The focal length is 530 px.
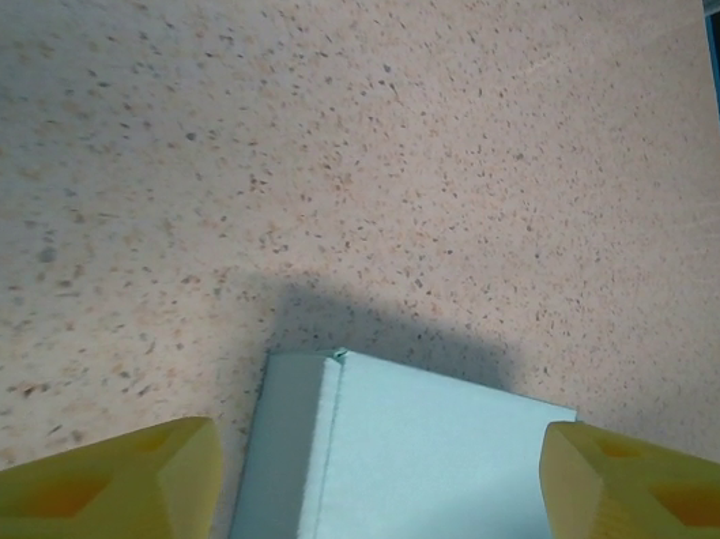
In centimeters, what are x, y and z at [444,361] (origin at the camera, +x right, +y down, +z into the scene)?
(4.1, 4.5, 25.9)

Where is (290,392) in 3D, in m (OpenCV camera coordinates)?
(-0.023, 0.041, 0.180)

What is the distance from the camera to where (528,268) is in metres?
0.311

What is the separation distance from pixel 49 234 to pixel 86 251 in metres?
0.011

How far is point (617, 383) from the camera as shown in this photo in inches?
14.23

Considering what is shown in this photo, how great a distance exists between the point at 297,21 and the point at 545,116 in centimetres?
18.8

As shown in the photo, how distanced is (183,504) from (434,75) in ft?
0.817

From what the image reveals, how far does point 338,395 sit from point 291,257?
6.3 cm

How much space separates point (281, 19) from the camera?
0.721 feet

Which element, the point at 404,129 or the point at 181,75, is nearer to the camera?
the point at 181,75

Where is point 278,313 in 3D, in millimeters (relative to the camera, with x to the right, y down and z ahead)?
(-31, 17, 205)

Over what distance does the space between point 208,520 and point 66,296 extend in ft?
0.328

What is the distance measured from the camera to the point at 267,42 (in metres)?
0.214

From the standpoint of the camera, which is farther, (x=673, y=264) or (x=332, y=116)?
(x=673, y=264)

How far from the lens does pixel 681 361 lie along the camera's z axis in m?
0.431

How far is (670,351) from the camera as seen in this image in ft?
1.378

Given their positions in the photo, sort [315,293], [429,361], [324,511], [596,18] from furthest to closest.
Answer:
[596,18] → [429,361] → [315,293] → [324,511]

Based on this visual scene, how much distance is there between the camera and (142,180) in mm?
178

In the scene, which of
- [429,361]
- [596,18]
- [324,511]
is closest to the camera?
[324,511]

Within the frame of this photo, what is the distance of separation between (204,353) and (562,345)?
0.746 feet

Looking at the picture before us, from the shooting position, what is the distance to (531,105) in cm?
33.3

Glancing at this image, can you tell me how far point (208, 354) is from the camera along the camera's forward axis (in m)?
0.187
